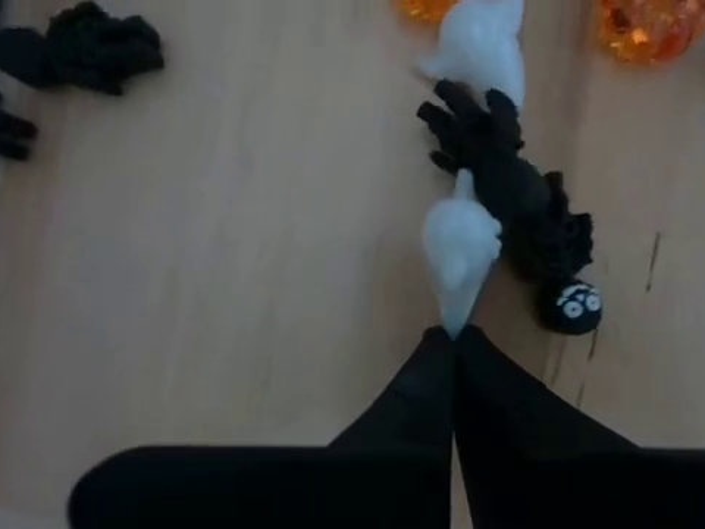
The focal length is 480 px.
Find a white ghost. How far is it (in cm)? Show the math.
Pixel: (463, 228)
Opposite edges: (427, 261), (500, 242)
Size in pixels = √((500 − 427)² + (261 − 242)²) = 75 px
Physical size ≈ 1.5 cm
Distance = focal length × physical size ÷ size in pixels = 480 × 1.5 ÷ 75 = 9.6 cm
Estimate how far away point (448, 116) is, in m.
0.10
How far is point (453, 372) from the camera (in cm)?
8.3
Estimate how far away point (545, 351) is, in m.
0.11
